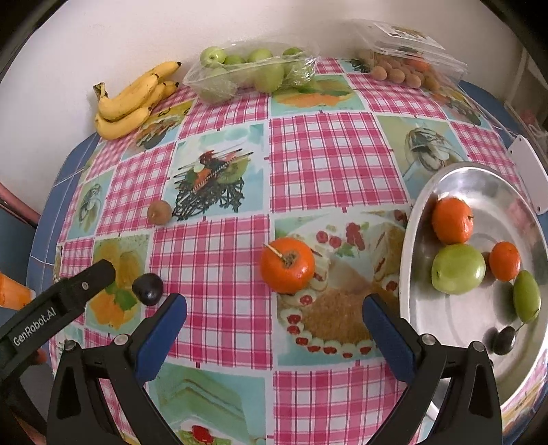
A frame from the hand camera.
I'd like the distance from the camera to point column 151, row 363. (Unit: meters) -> Approx. 0.063 m
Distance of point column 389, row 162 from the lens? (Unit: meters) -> Approx. 0.170 m
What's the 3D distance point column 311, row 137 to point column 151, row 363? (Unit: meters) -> Approx. 0.221 m
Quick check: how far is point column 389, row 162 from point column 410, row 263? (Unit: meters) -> Approx. 0.110 m
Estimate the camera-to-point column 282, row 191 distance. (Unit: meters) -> Approx. 0.180 m
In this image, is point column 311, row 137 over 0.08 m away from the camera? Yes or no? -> Yes
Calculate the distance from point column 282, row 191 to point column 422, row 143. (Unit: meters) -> Approx. 0.168 m
